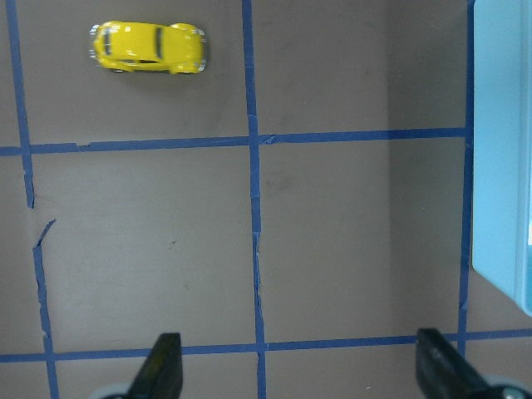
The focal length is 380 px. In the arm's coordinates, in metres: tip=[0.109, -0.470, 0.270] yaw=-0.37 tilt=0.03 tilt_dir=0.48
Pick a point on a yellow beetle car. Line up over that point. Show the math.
Yellow beetle car: pixel (125, 46)
Where the gripper would land: (275, 232)
Error right in the picture ≈ -0.145 m
Error up in the picture ≈ 0.195 m
Picture right, in the arm's axes = (cos(yaw), sin(yaw)) = (cos(-0.37), sin(-0.37)) = (0.932, -0.362)
Picture up, in the arm's axes = (-sin(yaw), cos(yaw)) = (0.362, 0.932)
Move = error right × picture right + error up × picture up = -0.145 × (0.932, -0.362) + 0.195 × (0.362, 0.932) = (-0.065, 0.234) m
Goal = tip + move = (0.109, -0.470) + (-0.065, 0.234) = (0.044, -0.236) m
Length of the move = √((-0.065)² + 0.234²) = 0.243 m
Already lined up (within 0.02 m)? 0.243 ≥ 0.02, so no
